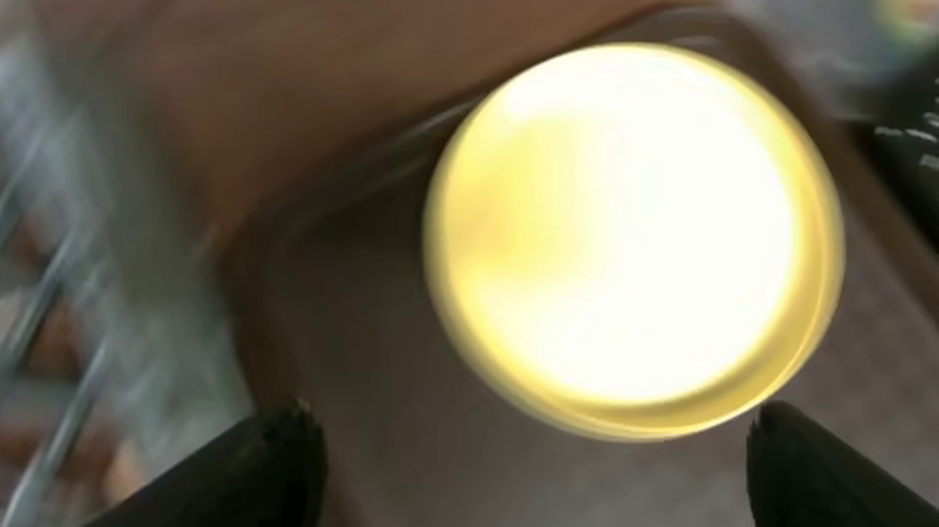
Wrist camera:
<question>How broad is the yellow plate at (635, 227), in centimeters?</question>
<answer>20.5 cm</answer>
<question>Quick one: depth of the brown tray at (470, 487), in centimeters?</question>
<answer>29.4 cm</answer>
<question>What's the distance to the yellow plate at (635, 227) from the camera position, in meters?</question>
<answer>0.335 m</answer>
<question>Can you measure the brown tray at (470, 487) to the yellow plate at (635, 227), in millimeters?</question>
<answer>140 mm</answer>
